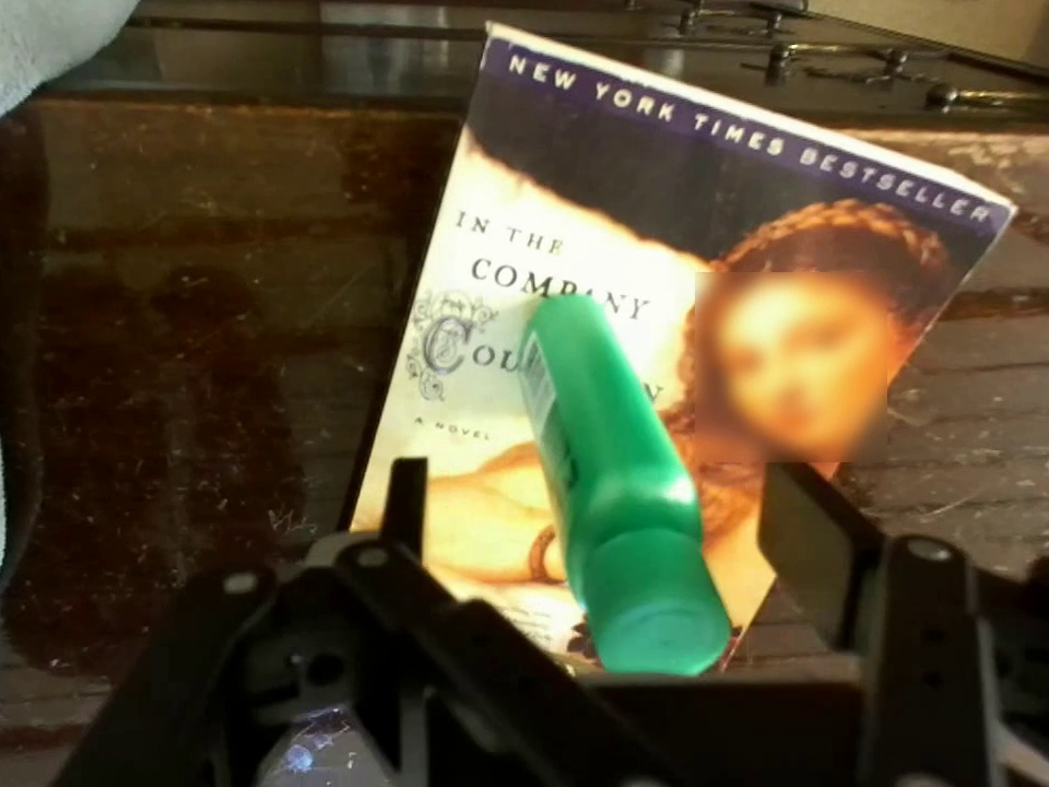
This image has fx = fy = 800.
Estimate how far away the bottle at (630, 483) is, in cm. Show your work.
Real size ≈ 2.5 cm
Endpoints: (554, 503), (686, 470)
Size in pixels = √((686 − 554)² + (503 − 470)²) = 136 px
Depth = focal length × real size / size in pixels = 800 × 2.5 / 136 = 14.7 cm
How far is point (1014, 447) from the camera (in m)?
0.260
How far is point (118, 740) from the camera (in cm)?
8.5
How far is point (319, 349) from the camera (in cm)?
23.5
